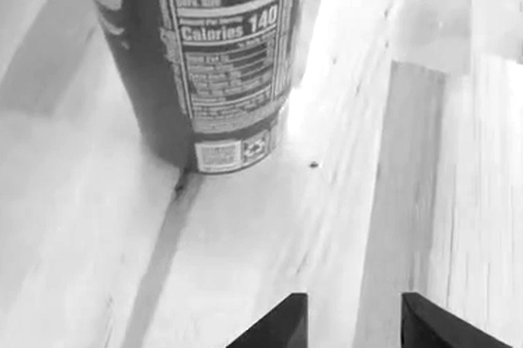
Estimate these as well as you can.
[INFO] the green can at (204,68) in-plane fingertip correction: Left 4.3 cm; up 5.5 cm.
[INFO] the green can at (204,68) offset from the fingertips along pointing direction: 4.5 cm.
